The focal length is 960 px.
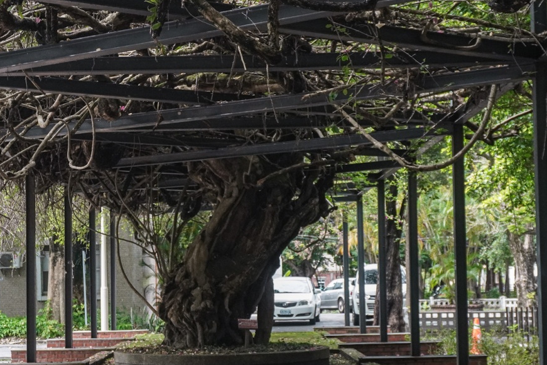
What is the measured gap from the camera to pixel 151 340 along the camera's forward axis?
17.3 metres

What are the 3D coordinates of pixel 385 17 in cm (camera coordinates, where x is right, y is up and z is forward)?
(94, 137, 813)

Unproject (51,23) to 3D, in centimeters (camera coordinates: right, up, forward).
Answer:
(-184, 132, 789)

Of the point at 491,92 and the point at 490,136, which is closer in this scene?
the point at 491,92

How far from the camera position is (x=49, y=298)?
2902 cm

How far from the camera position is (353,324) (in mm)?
29595

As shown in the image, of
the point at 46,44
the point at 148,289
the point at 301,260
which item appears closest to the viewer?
the point at 46,44

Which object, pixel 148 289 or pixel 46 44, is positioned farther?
pixel 148 289

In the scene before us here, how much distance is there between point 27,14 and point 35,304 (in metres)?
5.45

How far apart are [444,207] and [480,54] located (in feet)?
97.6

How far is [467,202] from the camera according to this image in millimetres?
39430

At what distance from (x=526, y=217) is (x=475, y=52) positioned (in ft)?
60.9

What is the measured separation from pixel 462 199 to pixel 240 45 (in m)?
5.48

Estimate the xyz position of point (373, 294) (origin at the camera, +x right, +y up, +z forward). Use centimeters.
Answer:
(394, -444, 3799)

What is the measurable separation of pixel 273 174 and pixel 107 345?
6.17 m

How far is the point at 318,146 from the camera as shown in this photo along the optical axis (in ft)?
40.3

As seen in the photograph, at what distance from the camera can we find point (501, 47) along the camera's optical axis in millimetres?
8852

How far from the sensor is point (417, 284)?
13.9 m

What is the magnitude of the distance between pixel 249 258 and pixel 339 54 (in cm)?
671

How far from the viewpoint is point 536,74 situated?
8.96 metres

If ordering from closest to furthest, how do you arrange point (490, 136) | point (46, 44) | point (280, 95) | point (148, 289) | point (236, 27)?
point (236, 27)
point (46, 44)
point (280, 95)
point (490, 136)
point (148, 289)

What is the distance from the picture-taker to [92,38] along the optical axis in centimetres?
816

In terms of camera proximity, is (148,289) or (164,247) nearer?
(164,247)
